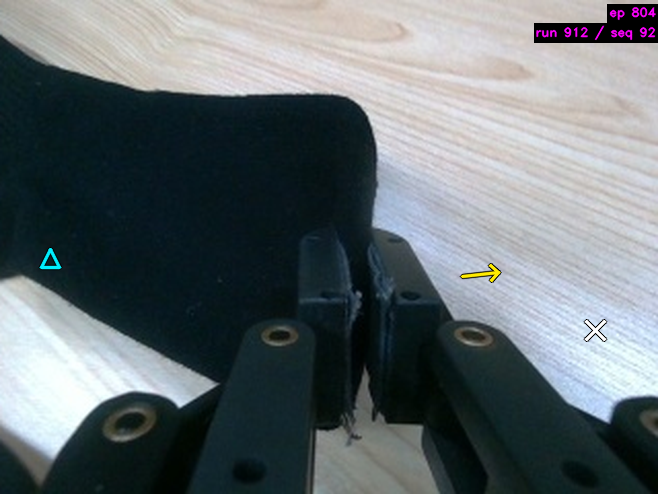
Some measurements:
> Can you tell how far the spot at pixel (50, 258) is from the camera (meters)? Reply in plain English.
Looking through the camera, the spot at pixel (50, 258) is about 0.138 metres away.
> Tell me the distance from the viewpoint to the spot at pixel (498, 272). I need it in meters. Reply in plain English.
The spot at pixel (498, 272) lies at roughly 0.135 metres from the camera.
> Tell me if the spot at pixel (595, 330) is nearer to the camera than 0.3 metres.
Yes.
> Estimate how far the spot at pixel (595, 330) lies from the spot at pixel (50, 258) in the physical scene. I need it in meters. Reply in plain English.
Straight-line distance, the spot at pixel (50, 258) to the spot at pixel (595, 330): 0.163 metres.
